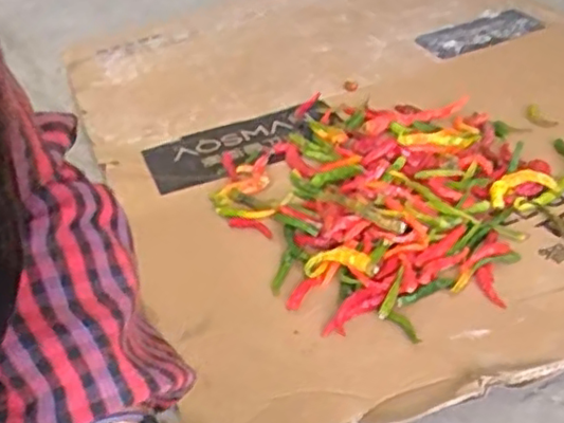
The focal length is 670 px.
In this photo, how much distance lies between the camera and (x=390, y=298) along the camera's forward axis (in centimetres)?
57.0

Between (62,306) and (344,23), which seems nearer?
(62,306)

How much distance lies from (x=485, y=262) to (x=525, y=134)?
0.776ft

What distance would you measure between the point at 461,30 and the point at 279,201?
19.77 inches

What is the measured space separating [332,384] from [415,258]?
0.510 ft

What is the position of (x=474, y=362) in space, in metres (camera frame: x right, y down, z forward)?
(0.149, 0.117, 0.505)

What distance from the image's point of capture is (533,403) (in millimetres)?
489

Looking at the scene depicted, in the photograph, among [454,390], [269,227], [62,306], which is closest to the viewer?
[62,306]

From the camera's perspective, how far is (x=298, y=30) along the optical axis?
3.842ft

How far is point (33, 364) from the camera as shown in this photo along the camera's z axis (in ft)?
0.964

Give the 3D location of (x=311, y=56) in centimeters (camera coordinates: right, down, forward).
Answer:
(4.8, -24.1, 107.5)

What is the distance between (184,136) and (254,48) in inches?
12.01

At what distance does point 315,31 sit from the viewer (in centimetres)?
114.6

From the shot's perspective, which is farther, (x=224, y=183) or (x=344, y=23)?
(x=344, y=23)

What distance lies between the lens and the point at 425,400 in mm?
477

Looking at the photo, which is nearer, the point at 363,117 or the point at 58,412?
the point at 58,412

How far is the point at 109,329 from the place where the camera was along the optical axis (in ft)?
1.005

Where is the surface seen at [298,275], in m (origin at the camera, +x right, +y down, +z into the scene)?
(0.016, 0.060, 0.624)

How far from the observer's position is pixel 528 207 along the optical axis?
2.181ft

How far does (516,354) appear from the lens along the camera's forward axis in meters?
0.502

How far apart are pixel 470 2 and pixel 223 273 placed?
0.690 m

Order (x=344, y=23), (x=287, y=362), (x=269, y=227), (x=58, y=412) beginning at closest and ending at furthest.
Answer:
1. (x=58, y=412)
2. (x=287, y=362)
3. (x=269, y=227)
4. (x=344, y=23)

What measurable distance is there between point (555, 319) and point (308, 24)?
78.0 cm
